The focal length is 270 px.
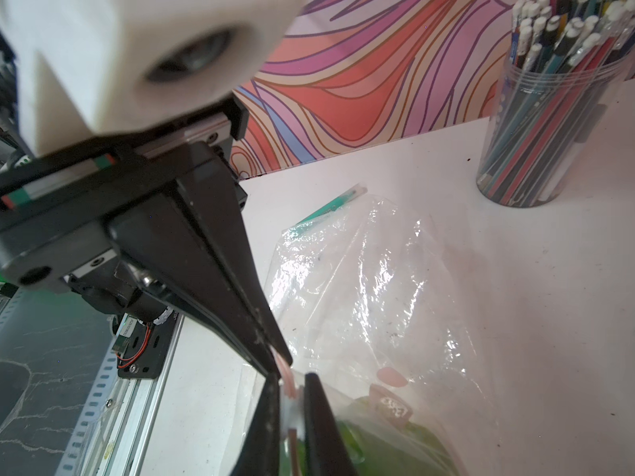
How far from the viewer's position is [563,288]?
28.7 centimetres

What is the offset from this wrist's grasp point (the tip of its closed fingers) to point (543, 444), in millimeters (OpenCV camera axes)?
(186, 101, 136)

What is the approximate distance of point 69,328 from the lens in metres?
0.430

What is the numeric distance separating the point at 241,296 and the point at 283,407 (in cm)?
3.9

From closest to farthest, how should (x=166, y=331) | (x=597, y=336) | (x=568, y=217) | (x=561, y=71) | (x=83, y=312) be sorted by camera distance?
(x=561, y=71) → (x=597, y=336) → (x=568, y=217) → (x=166, y=331) → (x=83, y=312)

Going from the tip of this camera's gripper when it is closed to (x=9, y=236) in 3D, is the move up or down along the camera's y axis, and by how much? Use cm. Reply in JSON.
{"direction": "up", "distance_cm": 5.1}

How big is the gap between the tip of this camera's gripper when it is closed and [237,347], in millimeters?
27

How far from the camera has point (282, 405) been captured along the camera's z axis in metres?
0.093

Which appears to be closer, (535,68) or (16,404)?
(535,68)

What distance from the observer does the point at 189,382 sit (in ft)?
1.072

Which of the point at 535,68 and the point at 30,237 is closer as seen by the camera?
the point at 30,237

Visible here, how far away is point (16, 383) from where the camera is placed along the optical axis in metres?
0.395

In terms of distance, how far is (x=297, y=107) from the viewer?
18.76 inches

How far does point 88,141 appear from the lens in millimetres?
82

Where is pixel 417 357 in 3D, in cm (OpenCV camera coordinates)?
(10.0, 11.4, 28.4)

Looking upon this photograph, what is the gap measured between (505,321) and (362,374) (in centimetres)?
14.8

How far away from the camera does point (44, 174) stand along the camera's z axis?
2.90 inches

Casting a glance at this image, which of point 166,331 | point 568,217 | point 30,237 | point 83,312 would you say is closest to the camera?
point 30,237

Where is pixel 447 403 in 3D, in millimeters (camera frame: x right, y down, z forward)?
(117, 141, 258)

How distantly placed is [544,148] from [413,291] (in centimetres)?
18.2

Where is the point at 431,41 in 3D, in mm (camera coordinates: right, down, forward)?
(164, -268, 411)

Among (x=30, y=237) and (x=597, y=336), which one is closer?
(x=30, y=237)

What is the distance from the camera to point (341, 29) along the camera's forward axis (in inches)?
15.54

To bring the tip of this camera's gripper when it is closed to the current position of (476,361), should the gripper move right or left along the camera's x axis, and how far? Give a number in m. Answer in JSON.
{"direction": "right", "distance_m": 0.159}

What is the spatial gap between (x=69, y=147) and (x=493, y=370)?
0.335 m

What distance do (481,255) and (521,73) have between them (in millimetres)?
168

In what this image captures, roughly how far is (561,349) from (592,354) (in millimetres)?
20
